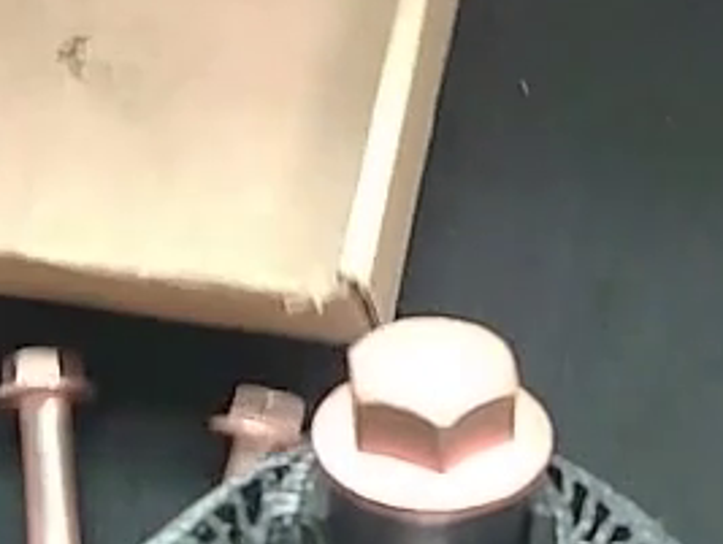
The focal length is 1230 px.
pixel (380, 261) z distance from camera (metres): 0.228
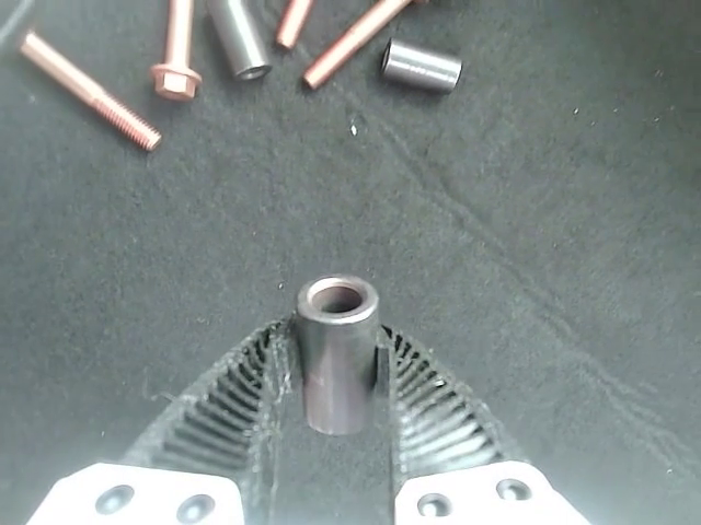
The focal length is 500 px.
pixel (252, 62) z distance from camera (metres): 0.220
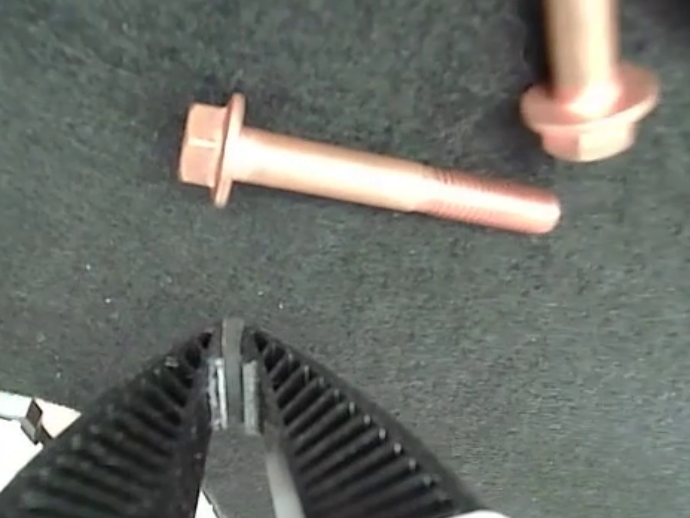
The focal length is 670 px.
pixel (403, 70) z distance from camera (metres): 0.118
